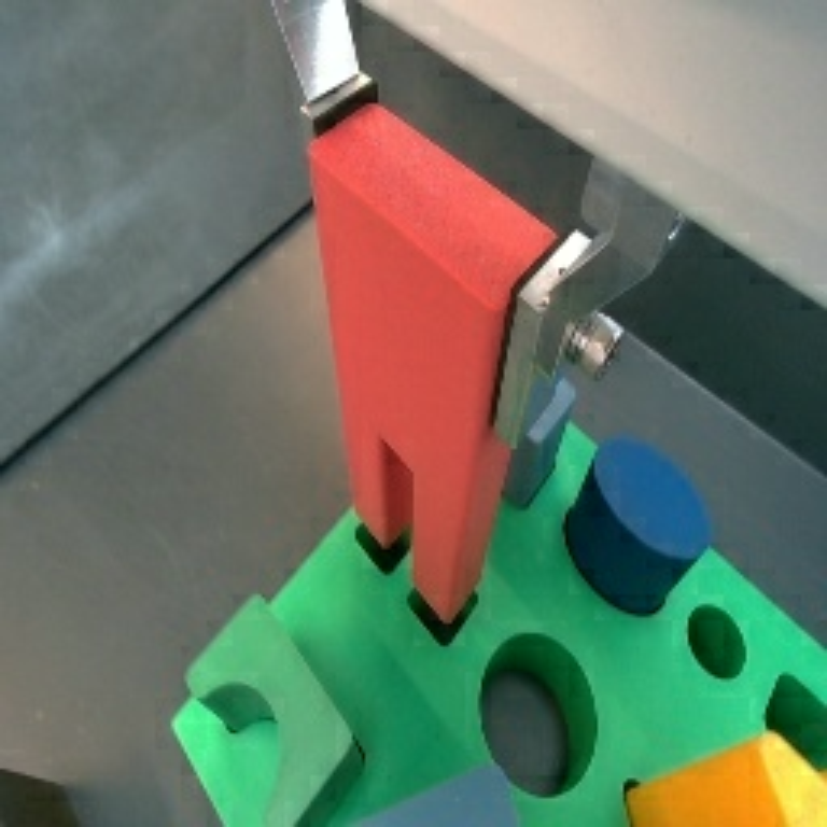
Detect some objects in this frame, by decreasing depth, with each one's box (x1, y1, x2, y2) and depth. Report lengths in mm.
1. blue block: [504, 375, 575, 507], 233 mm
2. green board with holes: [174, 426, 827, 827], 228 mm
3. blue block: [565, 439, 711, 614], 212 mm
4. green arch block: [187, 598, 362, 827], 188 mm

